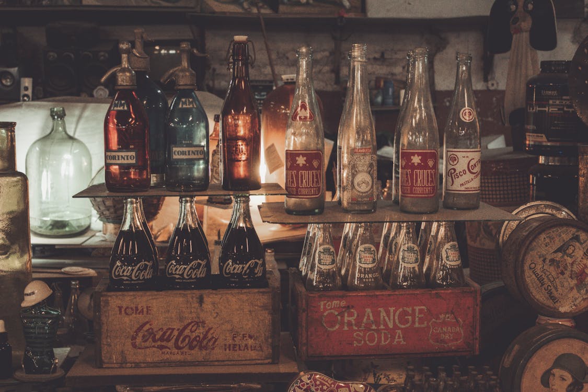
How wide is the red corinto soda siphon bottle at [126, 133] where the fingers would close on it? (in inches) Something like 3.0 inches.
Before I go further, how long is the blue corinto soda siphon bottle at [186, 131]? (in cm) Looks like 26.5 centimetres.
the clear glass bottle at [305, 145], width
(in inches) About 2.7 inches across.
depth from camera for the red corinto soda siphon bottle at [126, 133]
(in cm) I'd say 162.7 centimetres.
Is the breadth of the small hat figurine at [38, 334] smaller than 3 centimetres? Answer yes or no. No
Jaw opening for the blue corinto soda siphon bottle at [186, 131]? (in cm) roughly 7.6 centimetres
